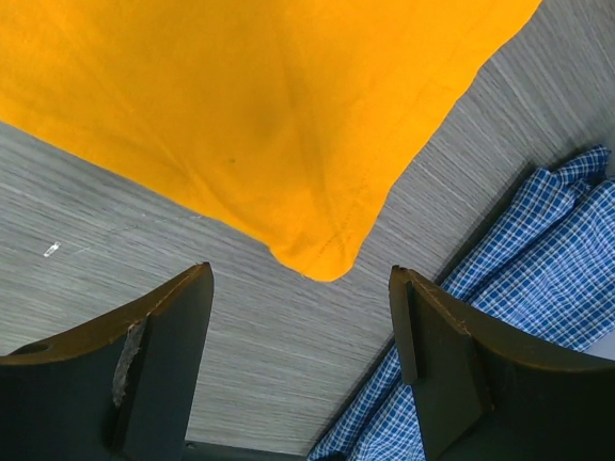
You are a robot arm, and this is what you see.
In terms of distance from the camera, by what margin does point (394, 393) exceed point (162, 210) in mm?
The additional distance from the camera to point (394, 393), beyond point (162, 210), is 95 millimeters.
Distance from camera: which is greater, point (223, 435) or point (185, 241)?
When point (223, 435) and point (185, 241) are compared by camera distance, the farther is point (223, 435).
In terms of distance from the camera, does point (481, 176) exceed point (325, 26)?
Yes.
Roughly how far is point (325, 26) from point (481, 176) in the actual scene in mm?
A string stretched from point (325, 26) to point (481, 176) would measure 137 millimeters.
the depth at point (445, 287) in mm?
Along the camera's viewing axis, point (445, 287) is 272 millimeters out.
